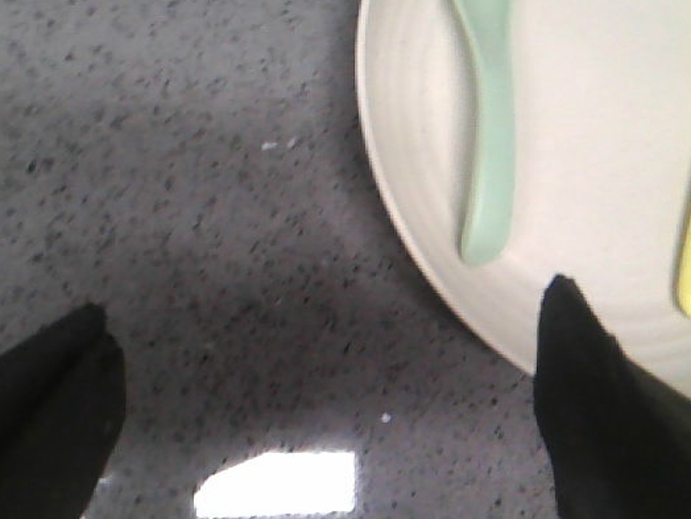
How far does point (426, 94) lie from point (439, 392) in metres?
0.11

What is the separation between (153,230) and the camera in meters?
0.22

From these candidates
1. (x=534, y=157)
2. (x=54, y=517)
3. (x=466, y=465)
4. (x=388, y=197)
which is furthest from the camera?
(x=534, y=157)

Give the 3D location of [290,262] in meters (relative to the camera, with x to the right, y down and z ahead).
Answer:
(-0.019, 0.001, 0.226)

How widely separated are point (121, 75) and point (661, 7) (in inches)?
8.65

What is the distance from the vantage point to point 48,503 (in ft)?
0.27

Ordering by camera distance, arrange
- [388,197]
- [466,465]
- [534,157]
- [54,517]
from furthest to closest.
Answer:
1. [534,157]
2. [466,465]
3. [388,197]
4. [54,517]

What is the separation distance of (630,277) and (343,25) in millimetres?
149

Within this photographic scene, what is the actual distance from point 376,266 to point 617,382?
150 mm

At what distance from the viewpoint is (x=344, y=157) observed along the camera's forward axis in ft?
0.77

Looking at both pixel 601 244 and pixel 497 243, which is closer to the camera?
pixel 497 243

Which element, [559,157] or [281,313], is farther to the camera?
[559,157]

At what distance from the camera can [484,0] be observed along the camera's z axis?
237 millimetres

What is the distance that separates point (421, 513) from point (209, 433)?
0.250 feet

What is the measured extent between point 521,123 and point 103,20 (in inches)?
6.29

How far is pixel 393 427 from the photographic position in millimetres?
227

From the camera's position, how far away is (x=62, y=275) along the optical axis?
0.21m

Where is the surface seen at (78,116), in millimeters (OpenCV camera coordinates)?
(-90, -48, 216)

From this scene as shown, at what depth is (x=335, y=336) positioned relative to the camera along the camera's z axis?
0.742 ft

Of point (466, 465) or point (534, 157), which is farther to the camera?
point (534, 157)

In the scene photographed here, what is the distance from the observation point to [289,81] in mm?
235

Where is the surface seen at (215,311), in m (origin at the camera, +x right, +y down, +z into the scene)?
(-0.044, 0.017, 0.218)

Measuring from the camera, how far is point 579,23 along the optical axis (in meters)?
0.26
